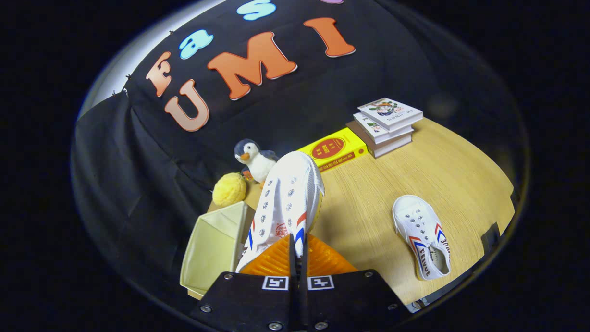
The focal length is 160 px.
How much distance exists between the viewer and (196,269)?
245 millimetres

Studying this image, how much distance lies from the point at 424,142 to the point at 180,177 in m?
1.378

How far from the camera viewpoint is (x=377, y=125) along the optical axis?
0.498 meters

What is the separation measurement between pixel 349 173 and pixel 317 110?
1.414 feet

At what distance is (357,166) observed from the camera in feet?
1.613

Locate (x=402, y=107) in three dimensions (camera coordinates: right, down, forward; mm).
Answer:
(413, -264, 464)

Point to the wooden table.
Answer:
[442,173]

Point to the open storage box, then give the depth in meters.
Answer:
(214, 245), 0.352 meters

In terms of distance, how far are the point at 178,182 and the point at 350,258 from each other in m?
1.146

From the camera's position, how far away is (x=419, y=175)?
12.98 inches

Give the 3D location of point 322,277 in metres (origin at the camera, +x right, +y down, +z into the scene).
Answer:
(0.014, 0.066, 0.061)

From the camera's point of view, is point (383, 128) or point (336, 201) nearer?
point (336, 201)

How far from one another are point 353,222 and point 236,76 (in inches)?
32.28

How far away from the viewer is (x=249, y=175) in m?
0.637

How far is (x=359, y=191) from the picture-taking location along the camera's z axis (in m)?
0.401

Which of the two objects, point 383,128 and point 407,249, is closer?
point 407,249

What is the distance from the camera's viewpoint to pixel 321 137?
0.822 m

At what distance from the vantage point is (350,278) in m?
0.057

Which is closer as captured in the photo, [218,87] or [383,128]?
[383,128]
